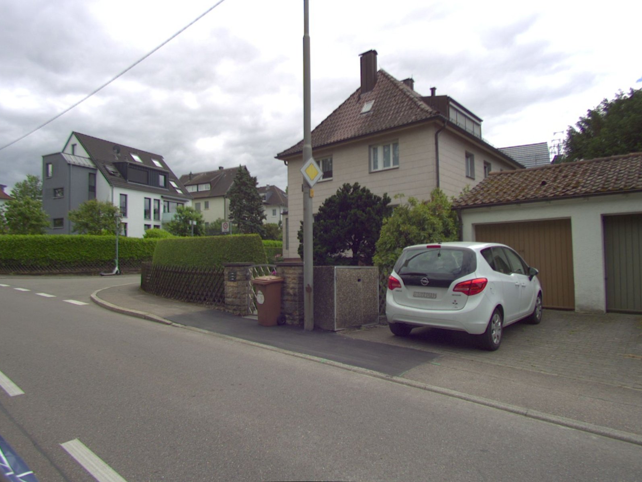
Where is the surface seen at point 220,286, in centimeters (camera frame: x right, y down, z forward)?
(-261, 114, 1032)

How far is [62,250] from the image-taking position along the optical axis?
25.0 meters

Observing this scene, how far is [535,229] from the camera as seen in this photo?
10.00m

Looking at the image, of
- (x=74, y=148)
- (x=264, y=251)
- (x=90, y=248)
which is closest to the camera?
(x=264, y=251)

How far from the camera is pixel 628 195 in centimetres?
864

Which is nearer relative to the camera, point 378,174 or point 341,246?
point 341,246

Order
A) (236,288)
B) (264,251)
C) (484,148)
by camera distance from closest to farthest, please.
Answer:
(236,288) < (264,251) < (484,148)

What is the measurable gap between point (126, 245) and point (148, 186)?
19.2 meters

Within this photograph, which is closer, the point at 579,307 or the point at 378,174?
the point at 579,307

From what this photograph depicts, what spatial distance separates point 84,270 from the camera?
25.5 metres

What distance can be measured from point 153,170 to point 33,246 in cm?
2202

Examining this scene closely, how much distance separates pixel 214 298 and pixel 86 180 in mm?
37138

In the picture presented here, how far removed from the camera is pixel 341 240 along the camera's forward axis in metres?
13.9

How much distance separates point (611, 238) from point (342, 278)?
6328mm

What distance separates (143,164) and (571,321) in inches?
1908

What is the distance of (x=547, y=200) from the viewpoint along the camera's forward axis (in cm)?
959

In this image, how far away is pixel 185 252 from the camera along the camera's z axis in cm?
1195

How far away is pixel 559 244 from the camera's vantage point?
9.67 meters

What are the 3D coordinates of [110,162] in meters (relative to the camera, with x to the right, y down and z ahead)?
(-22.75, -8.19, 42.57)

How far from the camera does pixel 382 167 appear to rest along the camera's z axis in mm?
18310

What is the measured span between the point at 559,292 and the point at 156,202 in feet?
142

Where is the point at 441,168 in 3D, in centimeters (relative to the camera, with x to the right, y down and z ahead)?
(506, -295, 1706)
